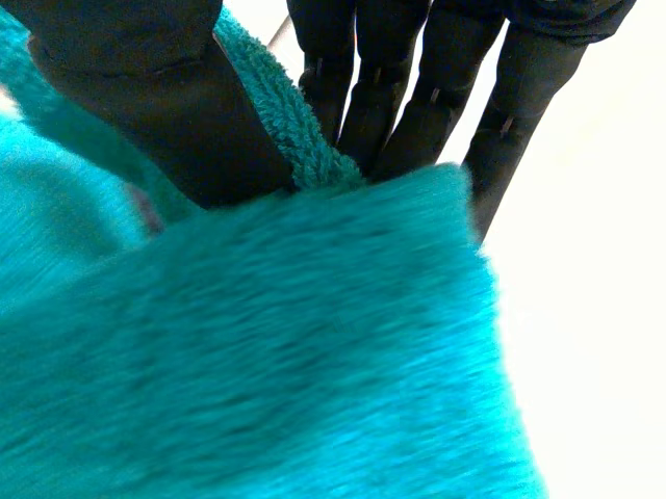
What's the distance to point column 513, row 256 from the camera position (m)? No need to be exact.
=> 0.54
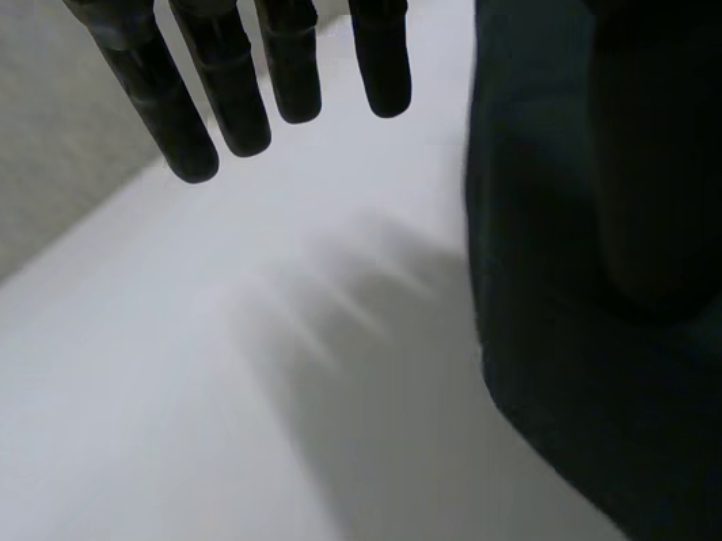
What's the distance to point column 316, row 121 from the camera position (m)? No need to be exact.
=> 0.42
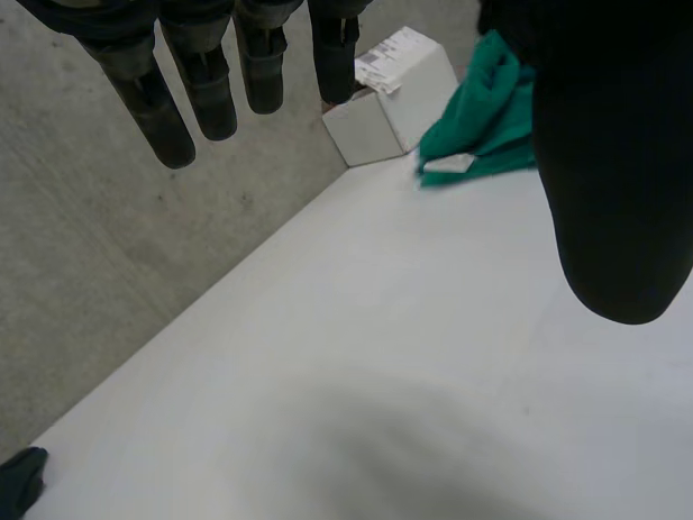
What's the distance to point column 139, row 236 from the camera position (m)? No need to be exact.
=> 0.64
